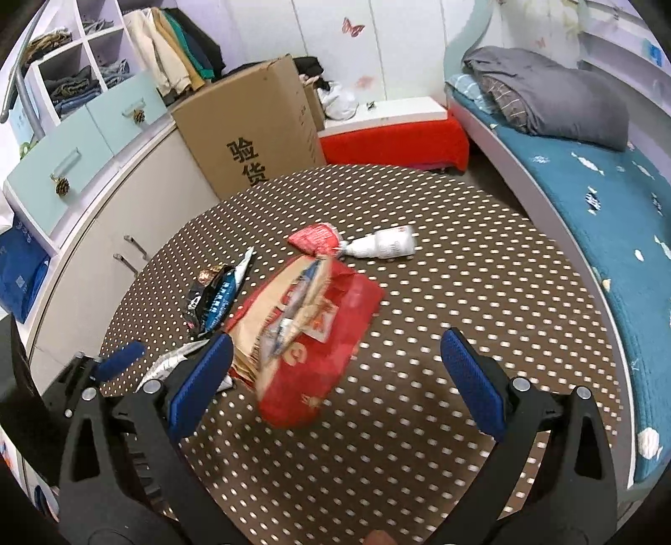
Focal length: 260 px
<question>For this image, determine the depth of pixel 148,194. Roughly is fine.</question>
<answer>66 centimetres.</answer>
<question>Can you tell me which is farther away, pixel 202,408 or pixel 497,116?</question>
<answer>Pixel 497,116.</answer>
<question>distance camera pixel 498,139
Roughly is fine.</question>
<answer>83 centimetres.</answer>
<question>What distance separates pixel 498,139 from pixel 202,408? Roughly is fine.</question>
<answer>118 centimetres.</answer>
<question>How much distance separates the camera from pixel 349,41? Roughly is fine.</question>
<answer>104 centimetres.</answer>
